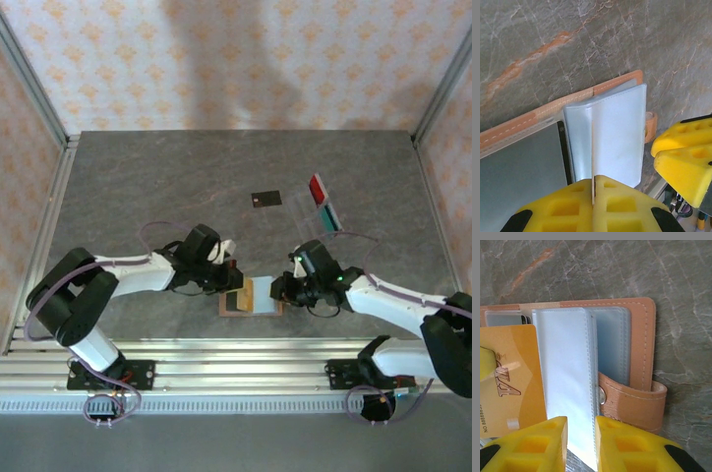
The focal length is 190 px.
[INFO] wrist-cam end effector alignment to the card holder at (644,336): Right 3.1 centimeters and up 4.0 centimeters
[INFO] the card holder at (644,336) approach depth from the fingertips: 1.8 centimeters
